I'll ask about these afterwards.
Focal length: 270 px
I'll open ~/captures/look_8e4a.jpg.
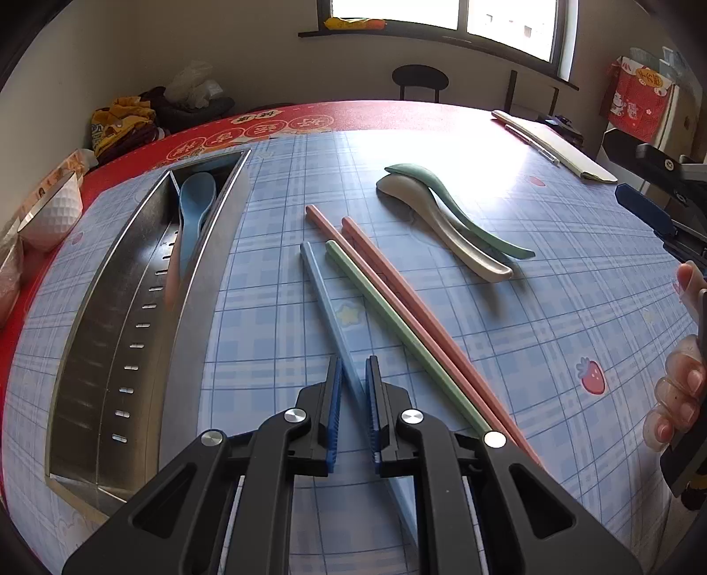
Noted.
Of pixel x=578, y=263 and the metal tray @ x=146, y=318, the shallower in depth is the metal tray @ x=146, y=318.
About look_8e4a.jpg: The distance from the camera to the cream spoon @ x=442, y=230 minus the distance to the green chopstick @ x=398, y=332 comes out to 44mm.
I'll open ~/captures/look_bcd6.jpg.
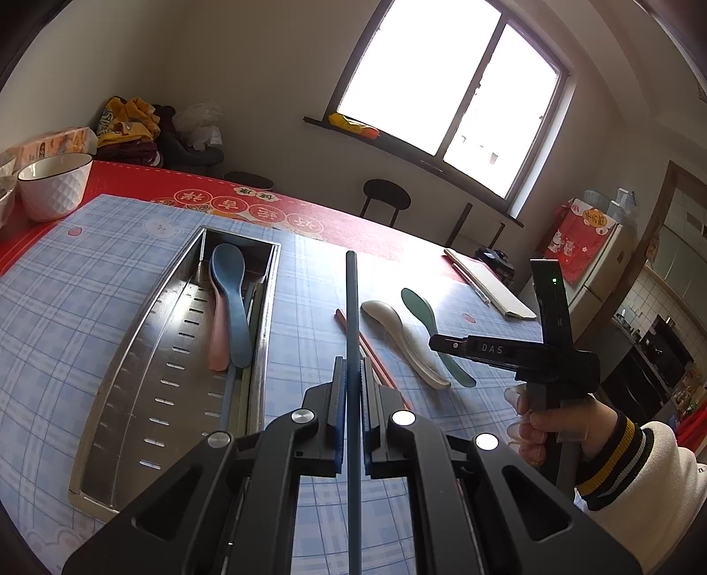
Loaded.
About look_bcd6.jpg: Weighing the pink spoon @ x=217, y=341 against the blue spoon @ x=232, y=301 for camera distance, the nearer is the pink spoon.
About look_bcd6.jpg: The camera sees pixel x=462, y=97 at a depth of 1195mm.
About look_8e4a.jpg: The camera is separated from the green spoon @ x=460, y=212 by 189mm.
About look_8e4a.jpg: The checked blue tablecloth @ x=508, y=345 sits 136mm from the camera.
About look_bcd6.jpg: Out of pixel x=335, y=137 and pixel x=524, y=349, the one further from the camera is pixel x=335, y=137.
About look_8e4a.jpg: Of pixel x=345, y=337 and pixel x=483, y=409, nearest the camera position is pixel x=483, y=409.
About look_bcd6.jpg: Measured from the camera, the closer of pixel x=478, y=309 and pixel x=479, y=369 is pixel x=479, y=369.
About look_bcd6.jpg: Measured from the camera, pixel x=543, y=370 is 160mm away.
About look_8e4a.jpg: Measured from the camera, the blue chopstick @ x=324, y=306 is 153mm away.
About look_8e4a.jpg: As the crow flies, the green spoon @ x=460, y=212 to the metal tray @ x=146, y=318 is 242mm.
